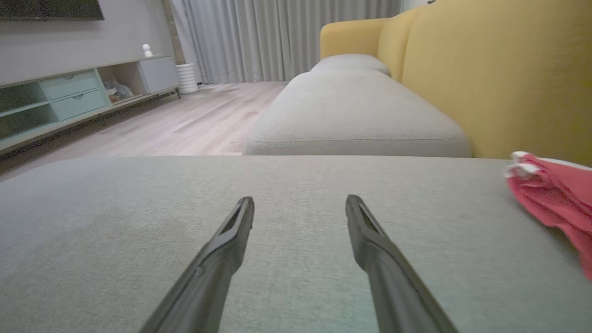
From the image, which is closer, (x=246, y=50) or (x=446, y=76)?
(x=446, y=76)

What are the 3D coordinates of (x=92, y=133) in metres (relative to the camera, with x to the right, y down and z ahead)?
(-1.717, -0.432, 1.864)

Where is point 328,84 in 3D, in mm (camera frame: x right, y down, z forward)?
(128, -398, 901)

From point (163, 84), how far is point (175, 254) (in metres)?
2.911

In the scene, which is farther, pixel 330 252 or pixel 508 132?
pixel 508 132

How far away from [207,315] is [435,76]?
39.68 inches

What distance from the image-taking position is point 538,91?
37.9 cm

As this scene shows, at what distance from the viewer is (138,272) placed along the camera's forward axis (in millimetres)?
183

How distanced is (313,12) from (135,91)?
2.399 meters

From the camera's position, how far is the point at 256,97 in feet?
8.375

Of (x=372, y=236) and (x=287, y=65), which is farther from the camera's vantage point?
(x=287, y=65)

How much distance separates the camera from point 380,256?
7.3cm

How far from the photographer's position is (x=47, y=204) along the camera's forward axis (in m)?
0.288

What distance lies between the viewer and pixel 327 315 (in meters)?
0.147

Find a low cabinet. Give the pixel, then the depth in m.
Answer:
(69, 92), 1.625 m

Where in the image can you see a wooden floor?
[194, 120]

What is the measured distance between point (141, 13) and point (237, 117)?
78.70 inches

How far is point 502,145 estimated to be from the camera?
45.9 centimetres

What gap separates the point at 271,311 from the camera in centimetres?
15.0
